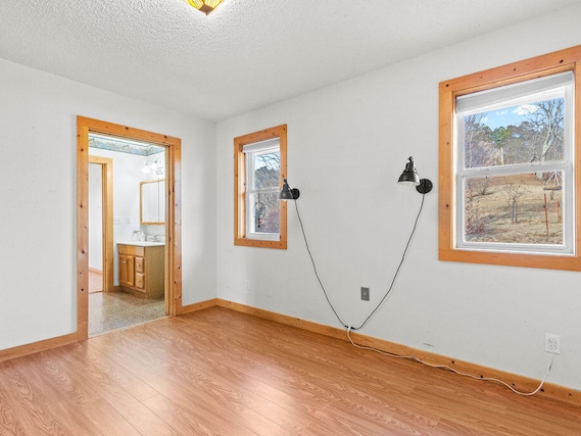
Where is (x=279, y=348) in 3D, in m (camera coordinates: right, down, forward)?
(-0.10, 1.17, 2.86)

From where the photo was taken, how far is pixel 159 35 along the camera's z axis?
228 centimetres

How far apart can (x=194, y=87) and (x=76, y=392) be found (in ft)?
9.06

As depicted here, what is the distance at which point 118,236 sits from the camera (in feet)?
17.7

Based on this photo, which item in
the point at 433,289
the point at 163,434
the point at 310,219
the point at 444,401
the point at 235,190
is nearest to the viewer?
the point at 163,434

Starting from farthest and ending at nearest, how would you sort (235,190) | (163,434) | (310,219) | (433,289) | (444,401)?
(235,190) > (310,219) > (433,289) > (444,401) > (163,434)

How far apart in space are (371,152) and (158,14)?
1952mm

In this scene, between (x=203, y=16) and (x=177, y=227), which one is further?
(x=177, y=227)

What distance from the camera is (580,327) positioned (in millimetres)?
2072

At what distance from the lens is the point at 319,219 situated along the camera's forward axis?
328 cm

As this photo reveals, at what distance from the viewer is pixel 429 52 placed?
8.62ft

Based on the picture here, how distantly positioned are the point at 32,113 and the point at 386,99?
10.2 feet

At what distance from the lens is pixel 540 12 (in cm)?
215

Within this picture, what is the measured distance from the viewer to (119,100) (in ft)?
10.9

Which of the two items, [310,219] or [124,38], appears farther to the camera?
[310,219]

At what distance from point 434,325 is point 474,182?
1.17 metres

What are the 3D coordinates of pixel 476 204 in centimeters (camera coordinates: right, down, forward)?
(143, -10, 252)

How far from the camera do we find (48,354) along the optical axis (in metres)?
2.65

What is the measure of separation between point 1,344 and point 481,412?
3549 mm

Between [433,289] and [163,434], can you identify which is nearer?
[163,434]

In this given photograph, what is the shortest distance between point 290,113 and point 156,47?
4.99 feet

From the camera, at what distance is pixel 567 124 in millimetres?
2172

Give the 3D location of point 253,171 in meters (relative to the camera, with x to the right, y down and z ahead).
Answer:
(-0.48, -0.61, 4.10)
